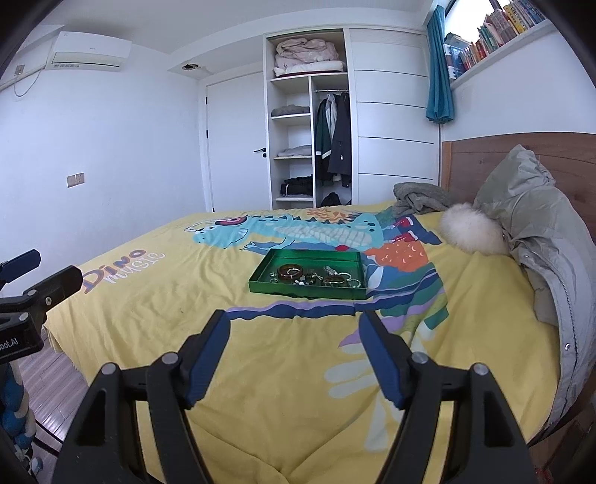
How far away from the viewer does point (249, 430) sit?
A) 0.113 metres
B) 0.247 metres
B
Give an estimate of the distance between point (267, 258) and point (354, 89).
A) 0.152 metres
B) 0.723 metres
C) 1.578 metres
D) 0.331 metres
C
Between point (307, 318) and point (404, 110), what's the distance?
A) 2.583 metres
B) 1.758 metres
B
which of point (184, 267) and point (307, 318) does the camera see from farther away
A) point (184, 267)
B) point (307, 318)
A
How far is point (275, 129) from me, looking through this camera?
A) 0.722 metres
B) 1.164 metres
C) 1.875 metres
C
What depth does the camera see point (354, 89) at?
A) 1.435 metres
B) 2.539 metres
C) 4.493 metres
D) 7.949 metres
A
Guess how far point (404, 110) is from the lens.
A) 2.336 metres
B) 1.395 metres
B
